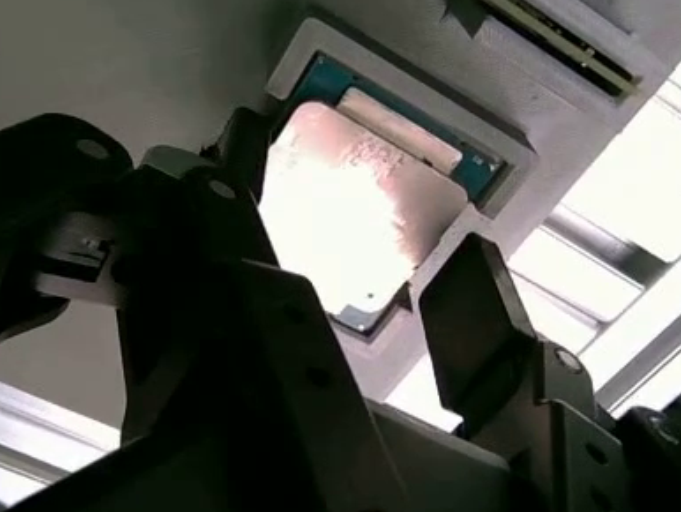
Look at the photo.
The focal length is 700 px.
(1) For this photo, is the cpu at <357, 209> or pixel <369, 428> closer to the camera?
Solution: For the cpu at <357, 209> versus pixel <369, 428>, closer to the camera is pixel <369, 428>.
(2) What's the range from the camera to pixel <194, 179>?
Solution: In this image, the depth of pixel <194, 179> is roughly 4.5 in.
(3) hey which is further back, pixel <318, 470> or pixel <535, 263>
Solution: Comparing pixel <535, 263> and pixel <318, 470>, the more distant object is pixel <535, 263>.
